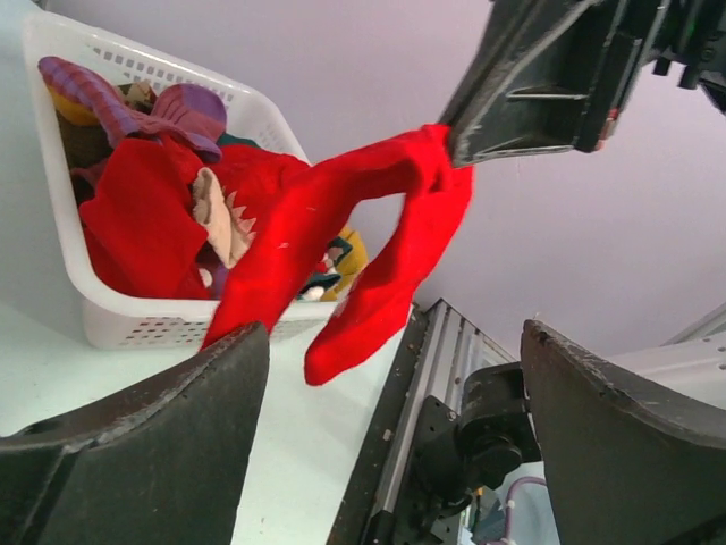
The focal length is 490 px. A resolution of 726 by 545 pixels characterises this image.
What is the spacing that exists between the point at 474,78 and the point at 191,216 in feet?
0.84

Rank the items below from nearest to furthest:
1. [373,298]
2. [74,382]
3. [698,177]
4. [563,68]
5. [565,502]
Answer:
[565,502], [373,298], [563,68], [74,382], [698,177]

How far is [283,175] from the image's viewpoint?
1.425 ft

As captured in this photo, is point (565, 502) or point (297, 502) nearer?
point (565, 502)

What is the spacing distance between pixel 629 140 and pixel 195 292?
533 millimetres

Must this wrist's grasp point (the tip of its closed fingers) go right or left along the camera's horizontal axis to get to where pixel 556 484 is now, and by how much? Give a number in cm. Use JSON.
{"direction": "right", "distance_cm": 3.7}

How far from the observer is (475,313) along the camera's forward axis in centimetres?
76.2

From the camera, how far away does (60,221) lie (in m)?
0.32

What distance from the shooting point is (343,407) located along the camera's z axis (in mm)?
500

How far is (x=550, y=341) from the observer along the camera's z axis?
4.69 inches

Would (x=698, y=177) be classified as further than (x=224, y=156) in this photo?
Yes

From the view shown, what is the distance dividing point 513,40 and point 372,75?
0.50 m

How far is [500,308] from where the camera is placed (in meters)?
0.74

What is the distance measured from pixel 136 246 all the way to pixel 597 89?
0.29 meters

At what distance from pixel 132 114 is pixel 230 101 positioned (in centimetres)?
23.8

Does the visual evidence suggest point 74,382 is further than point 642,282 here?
No

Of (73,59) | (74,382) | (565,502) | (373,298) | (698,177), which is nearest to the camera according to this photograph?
(565,502)

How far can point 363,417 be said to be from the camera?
1.665 ft

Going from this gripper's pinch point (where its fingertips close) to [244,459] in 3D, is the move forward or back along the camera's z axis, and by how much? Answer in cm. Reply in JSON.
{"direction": "back", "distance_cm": 1.9}

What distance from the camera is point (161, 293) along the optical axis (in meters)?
0.34

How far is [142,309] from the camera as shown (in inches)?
12.43

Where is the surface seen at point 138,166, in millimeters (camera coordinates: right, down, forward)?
(-152, -72, 343)

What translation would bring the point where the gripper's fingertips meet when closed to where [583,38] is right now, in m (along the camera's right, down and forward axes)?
(0.083, -0.117, 0.048)

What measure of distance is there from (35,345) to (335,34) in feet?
1.60

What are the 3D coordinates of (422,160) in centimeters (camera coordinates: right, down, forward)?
(1.8, -3.3, 14.3)

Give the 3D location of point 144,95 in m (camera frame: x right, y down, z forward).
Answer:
(-0.230, -0.186, 0.532)

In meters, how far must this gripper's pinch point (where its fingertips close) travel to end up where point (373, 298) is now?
0.01
